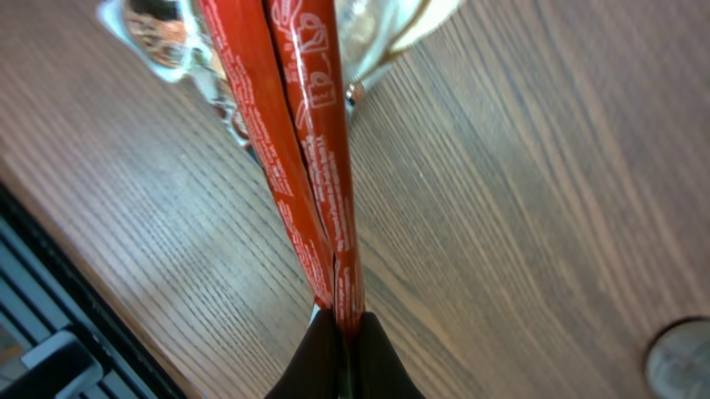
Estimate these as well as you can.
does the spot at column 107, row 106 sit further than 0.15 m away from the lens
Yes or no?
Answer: yes
